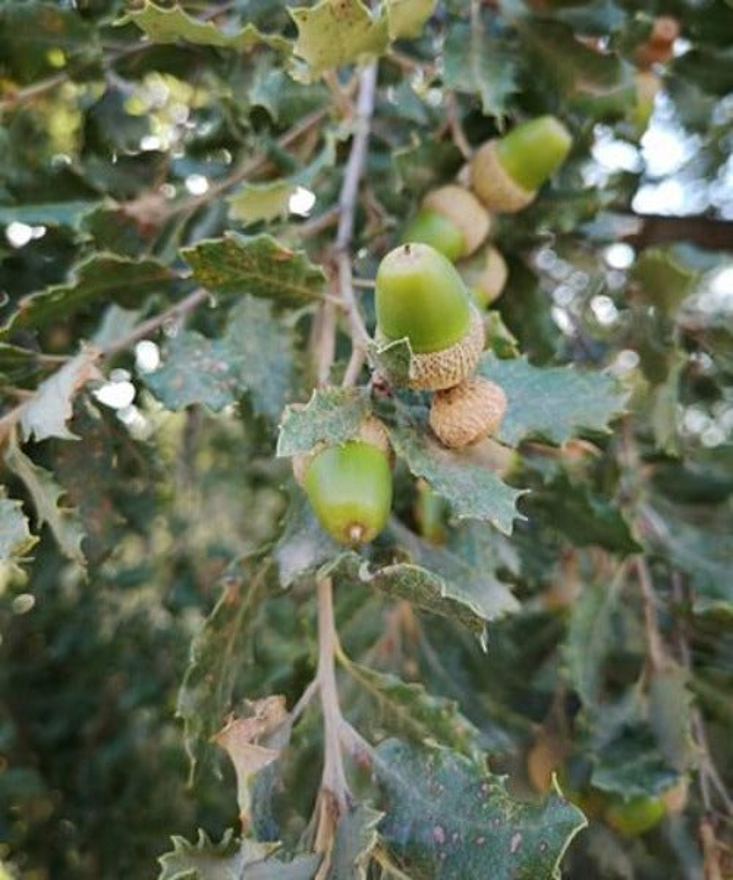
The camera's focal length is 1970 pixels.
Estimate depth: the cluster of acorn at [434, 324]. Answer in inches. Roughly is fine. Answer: 12
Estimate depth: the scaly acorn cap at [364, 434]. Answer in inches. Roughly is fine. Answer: 12
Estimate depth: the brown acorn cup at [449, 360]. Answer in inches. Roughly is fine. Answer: 12
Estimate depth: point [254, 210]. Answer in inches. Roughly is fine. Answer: 15
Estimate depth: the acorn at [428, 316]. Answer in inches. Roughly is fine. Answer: 12
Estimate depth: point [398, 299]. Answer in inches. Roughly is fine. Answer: 12
